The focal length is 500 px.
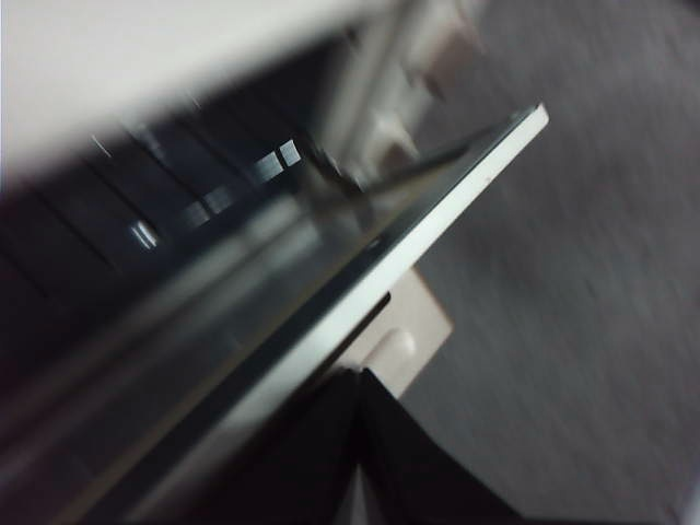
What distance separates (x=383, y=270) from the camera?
104mm

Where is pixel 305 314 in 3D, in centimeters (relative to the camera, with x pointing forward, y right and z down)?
(9.9, -1.1, 1.0)

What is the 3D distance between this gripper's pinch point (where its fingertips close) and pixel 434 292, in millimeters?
221

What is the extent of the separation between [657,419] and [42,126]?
380 millimetres

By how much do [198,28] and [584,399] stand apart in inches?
12.50

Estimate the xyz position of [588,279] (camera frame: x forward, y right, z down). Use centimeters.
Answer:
(37.6, 17.4, 1.2)

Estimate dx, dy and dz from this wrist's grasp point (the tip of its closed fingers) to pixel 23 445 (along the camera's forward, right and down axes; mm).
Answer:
(111, -159, 57)

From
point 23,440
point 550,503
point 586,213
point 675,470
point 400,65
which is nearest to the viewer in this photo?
point 400,65

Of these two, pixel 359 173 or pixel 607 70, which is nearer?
pixel 359 173

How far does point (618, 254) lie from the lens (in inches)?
15.54

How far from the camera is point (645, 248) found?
0.405 metres

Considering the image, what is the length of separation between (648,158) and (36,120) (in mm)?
491

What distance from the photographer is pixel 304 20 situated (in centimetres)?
13.8

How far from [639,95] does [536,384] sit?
1.128 ft

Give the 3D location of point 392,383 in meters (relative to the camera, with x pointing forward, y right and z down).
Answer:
(0.163, 0.011, 0.040)

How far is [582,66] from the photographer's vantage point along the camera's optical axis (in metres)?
0.498

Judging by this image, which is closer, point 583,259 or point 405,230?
point 405,230

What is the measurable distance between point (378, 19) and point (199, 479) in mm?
159

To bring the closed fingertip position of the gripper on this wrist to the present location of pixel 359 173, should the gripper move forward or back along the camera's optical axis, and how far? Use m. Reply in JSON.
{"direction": "forward", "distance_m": 0.161}

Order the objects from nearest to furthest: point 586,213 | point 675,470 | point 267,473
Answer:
point 267,473 → point 675,470 → point 586,213

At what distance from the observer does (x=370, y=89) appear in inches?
8.65

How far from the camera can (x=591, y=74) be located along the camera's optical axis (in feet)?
1.626

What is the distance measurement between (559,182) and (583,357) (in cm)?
15.1

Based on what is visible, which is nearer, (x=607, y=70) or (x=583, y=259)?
(x=583, y=259)

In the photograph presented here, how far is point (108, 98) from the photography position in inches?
4.31

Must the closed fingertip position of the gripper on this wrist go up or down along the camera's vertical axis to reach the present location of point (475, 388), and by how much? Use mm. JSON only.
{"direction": "down", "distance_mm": 50}

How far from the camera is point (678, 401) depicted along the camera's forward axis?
34.8 cm
